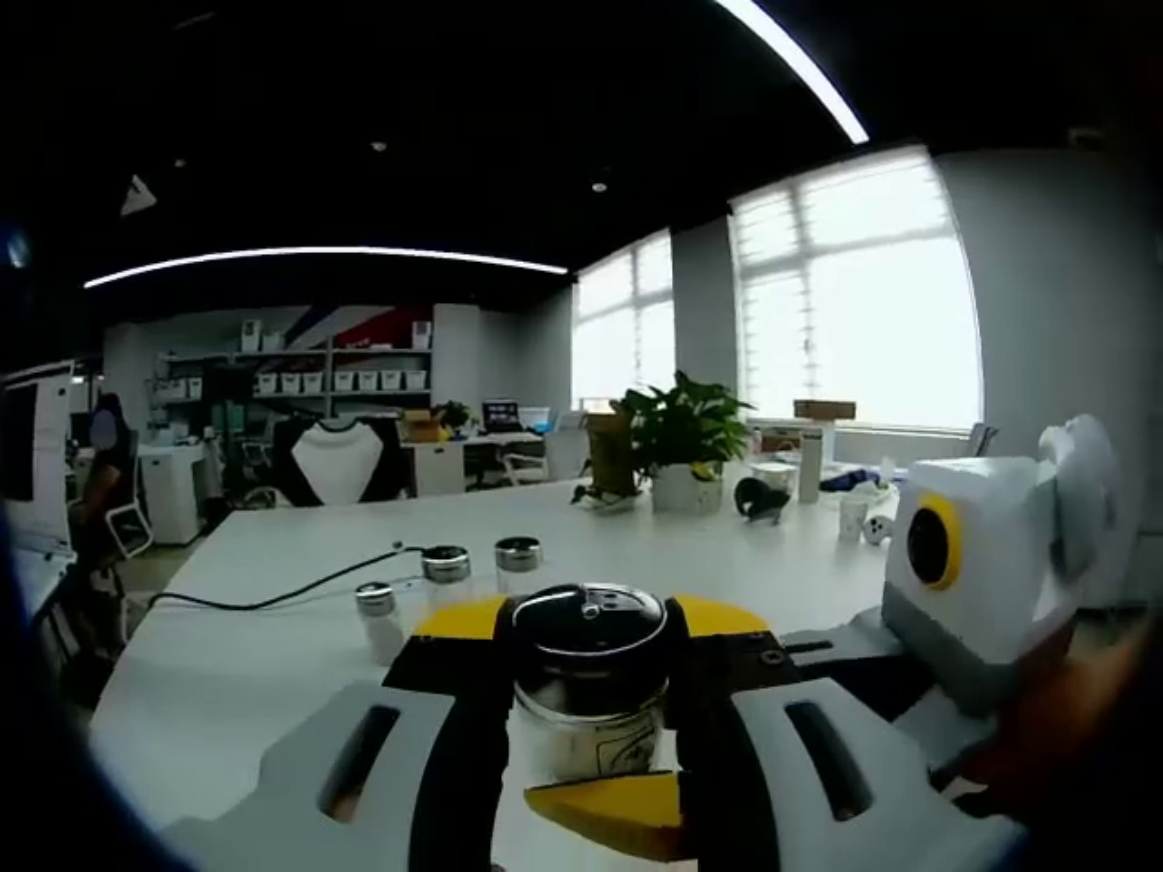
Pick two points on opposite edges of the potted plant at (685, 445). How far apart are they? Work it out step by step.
Actual size ≈ 30.4 cm
Endpoints: (635, 462), (743, 426)
Size in pixels = √((743 - 635)² + (462 - 426)²) = 114 px
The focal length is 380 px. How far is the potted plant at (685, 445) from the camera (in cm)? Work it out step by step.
Depth = focal length · actual size / size in pixels = 380 · 30.4 / 114 = 101.3 cm
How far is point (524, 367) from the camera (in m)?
5.568
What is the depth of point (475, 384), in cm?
515.8
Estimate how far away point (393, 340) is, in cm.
459.2
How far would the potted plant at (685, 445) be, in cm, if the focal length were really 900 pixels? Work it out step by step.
Depth = focal length · actual size / size in pixels = 900 · 30.4 / 114 = 240.0 cm
